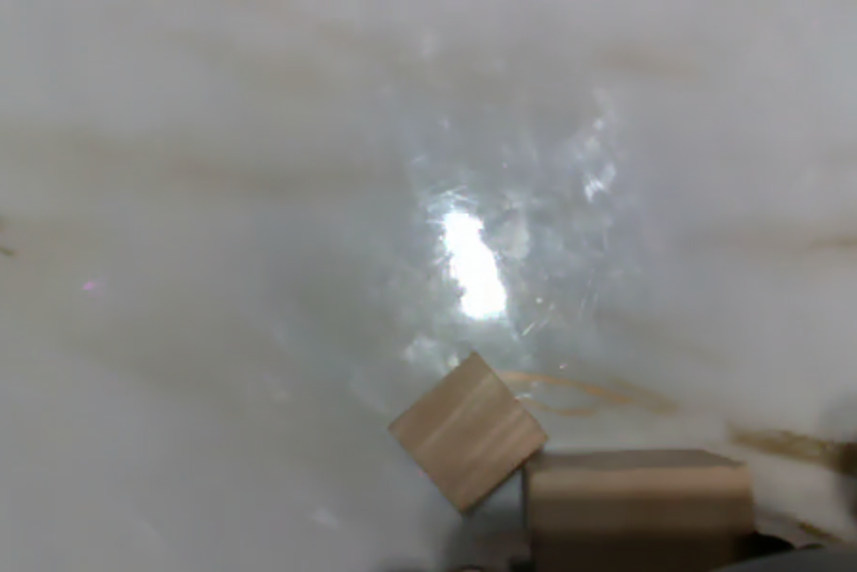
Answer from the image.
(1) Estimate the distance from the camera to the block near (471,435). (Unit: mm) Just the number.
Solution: 219
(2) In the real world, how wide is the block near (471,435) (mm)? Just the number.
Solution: 29
